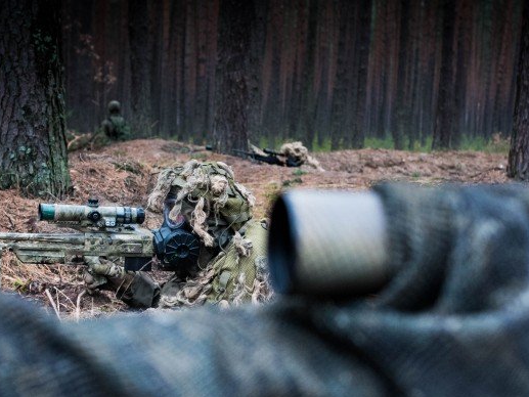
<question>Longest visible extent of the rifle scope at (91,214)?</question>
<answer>0.34 m</answer>
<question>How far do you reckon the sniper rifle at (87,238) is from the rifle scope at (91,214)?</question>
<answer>0.08 m</answer>
